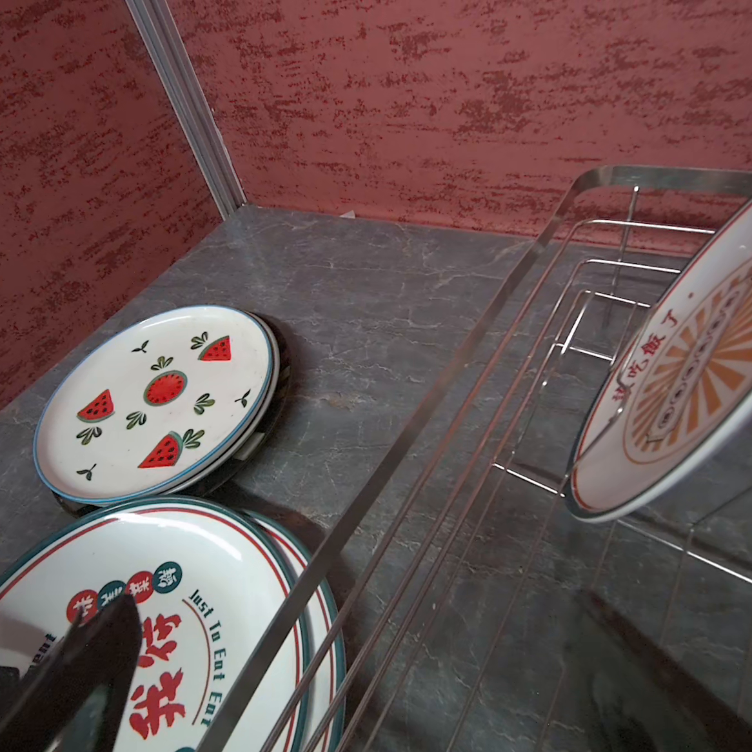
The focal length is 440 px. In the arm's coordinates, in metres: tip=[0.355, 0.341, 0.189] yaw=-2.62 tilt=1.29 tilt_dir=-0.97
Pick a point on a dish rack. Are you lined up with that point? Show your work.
Dish rack: at (712, 567)
Spot straight below the gripper: (436, 750)
Gap right in the picture ≈ 0.158 m
Gap up in the picture ≈ 0.065 m
Picture right, in the arm's axes = (cos(yaw), sin(yaw)) = (cos(-2.62), sin(-2.62)) = (-0.867, -0.498)
Picture up, in the arm's axes = (-sin(yaw), cos(yaw)) = (0.498, -0.867)
Move = gap right × picture right + gap up × picture up = 0.158 × (-0.867, -0.498) + 0.065 × (0.498, -0.867) = (-0.105, -0.135) m
New position = tip + move = (0.355, 0.341) + (-0.105, -0.135) = (0.250, 0.206) m
Length of the move = √((-0.105)² + (-0.135)²) = 0.171 m
Lined up (within 0.02 m)? 0.171 ≥ 0.02, so no
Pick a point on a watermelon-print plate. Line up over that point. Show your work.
Watermelon-print plate: at (153, 409)
Spot straight below the gripper: (436, 750)
Gap right in the picture ≈ -0.203 m
Gap up in the picture ≈ 0.222 m
Picture right, in the arm's axes = (cos(yaw), sin(yaw)) = (cos(-2.62), sin(-2.62)) = (-0.867, -0.498)
Picture up, in the arm's axes = (-sin(yaw), cos(yaw)) = (0.498, -0.867)
Move = gap right × picture right + gap up × picture up = -0.203 × (-0.867, -0.498) + 0.222 × (0.498, -0.867) = (0.287, -0.091) m
New position = tip + move = (0.355, 0.341) + (0.287, -0.091) = (0.642, 0.250) m
Length of the move = √(0.287² + (-0.091)²) = 0.301 m
Lined up already (within 0.02 m)? 0.301 ≥ 0.02, so no
